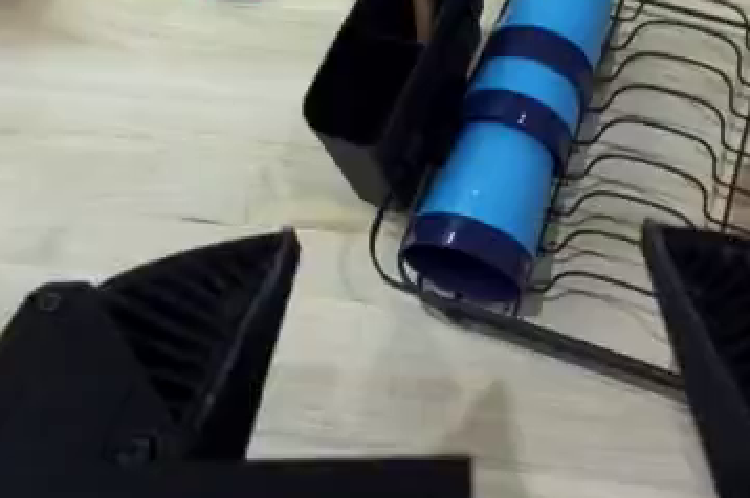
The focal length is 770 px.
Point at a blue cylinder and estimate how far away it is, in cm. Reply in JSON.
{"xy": [472, 245], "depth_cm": 41.8}
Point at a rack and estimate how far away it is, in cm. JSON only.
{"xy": [740, 57], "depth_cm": 56.6}
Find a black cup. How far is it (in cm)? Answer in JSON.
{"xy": [401, 130], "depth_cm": 42.8}
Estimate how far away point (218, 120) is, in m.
0.573
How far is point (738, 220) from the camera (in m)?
0.512
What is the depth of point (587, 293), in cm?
50.1
